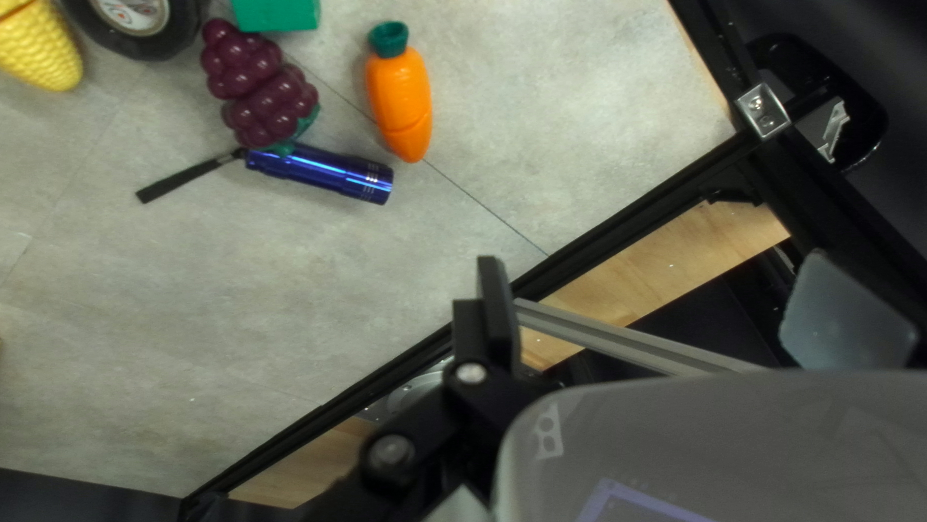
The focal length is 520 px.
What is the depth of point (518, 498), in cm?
6.9
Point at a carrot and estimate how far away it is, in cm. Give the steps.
Location: (397, 75)
Edge pixels: (368, 98), (429, 87)
Span in the image = √((429 - 368)² + (98 - 87)²) = 62 px
Real span ≈ 3.3 cm
Distance from the camera = focal length · real span / span in the image = 520 · 3.3 / 62 = 27.7 cm
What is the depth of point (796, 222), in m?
0.316
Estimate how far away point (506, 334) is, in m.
0.112
